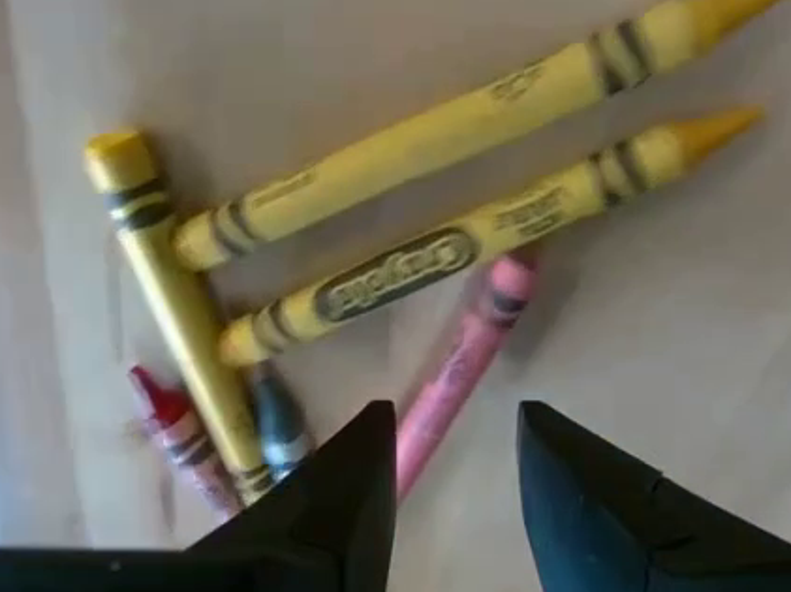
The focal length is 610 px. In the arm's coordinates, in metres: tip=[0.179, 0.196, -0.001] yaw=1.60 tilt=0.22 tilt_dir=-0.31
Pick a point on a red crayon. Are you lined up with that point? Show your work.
Red crayon: pixel (171, 421)
Spot straight below the gripper: (464, 402)
Gap right in the picture ~ -0.056 m
Gap up in the picture ~ -0.004 m
Picture right, in the arm's axes = (cos(yaw), sin(yaw)) = (cos(1.60), sin(1.60)) = (-0.029, 1.000)
Picture up, in the arm's axes = (-sin(yaw), cos(yaw)) = (-1.000, -0.029)
Move = gap right * picture right + gap up * picture up = -0.056 * (-0.029, 1.000) + (-0.004) * (-1.000, -0.029) = (0.006, -0.056) m
Goal = tip + move = (0.179, 0.196) + (0.006, -0.056) = (0.185, 0.140) m
Distance to move = sqrt(0.006**2 + (-0.056)**2) = 0.056 m
Lined up (within 0.02 m)? 0.056 >= 0.02, so no
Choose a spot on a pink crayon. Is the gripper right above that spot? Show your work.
Pink crayon: pixel (489, 318)
Spot straight below the gripper: (464, 402)
Gap right in the picture ~ 0.005 m
Gap up in the picture ~ 0.018 m
Picture right, in the arm's axes = (cos(yaw), sin(yaw)) = (cos(1.60), sin(1.60)) = (-0.029, 1.000)
Picture up, in the arm's axes = (-sin(yaw), cos(yaw)) = (-1.000, -0.029)
Move = gap right * picture right + gap up * picture up = 0.005 * (-0.029, 1.000) + 0.018 * (-1.000, -0.029) = (-0.018, 0.004) m
Goal = tip + move = (0.179, 0.196) + (-0.018, 0.004) = (0.161, 0.200) m
Distance to move = sqrt((-0.018)**2 + 0.004**2) = 0.018 m
Lined up (within 0.02 m)? 0.018 < 0.02, so yes
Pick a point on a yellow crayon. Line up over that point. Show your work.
Yellow crayon: pixel (649, 160)
Spot straight below the gripper: (464, 402)
Gap right in the picture ~ 0.024 m
Gap up in the picture ~ 0.048 m
Picture right, in the arm's axes = (cos(yaw), sin(yaw)) = (cos(1.60), sin(1.60)) = (-0.029, 1.000)
Picture up, in the arm's axes = (-sin(yaw), cos(yaw)) = (-1.000, -0.029)
Move = gap right * picture right + gap up * picture up = 0.024 * (-0.029, 1.000) + 0.048 * (-1.000, -0.029) = (-0.049, 0.023) m
Goal = tip + move = (0.179, 0.196) + (-0.049, 0.023) = (0.130, 0.219) m
Distance to move = sqrt((-0.049)**2 + 0.023**2) = 0.054 m
Lined up already (within 0.02 m)? 0.054 >= 0.02, so no
